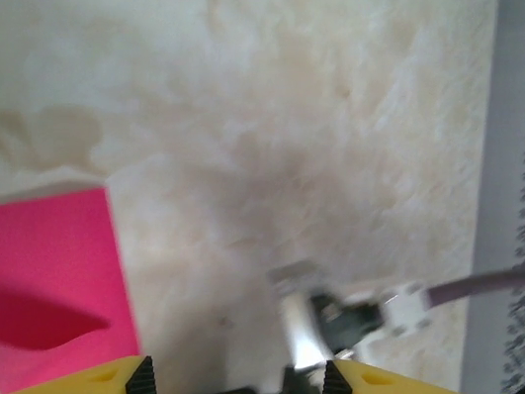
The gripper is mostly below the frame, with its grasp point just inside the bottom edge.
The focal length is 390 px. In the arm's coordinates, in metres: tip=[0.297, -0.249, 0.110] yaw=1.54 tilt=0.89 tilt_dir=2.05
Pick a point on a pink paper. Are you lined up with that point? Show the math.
Pink paper: at (27, 285)
Where the gripper would land if it went straight down: (71, 307)
Error right in the picture ≈ -0.017 m
Error up in the picture ≈ 0.011 m
Picture right, in the arm's axes = (cos(yaw), sin(yaw)) = (cos(1.54), sin(1.54)) = (0.031, 1.000)
Picture up, in the arm's axes = (-sin(yaw), cos(yaw)) = (-1.000, 0.031)
Move = error right · picture right + error up · picture up = -0.017 · (0.031, 1.000) + 0.011 · (-1.000, 0.031) = (-0.012, -0.017) m
Target = tip + move = (0.297, -0.249) + (-0.012, -0.017) = (0.285, -0.266) m
Distance to move = √((-0.012)² + (-0.017)²) = 0.021 m
Lined up (within 0.02 m)? 0.021 ≥ 0.02, so no
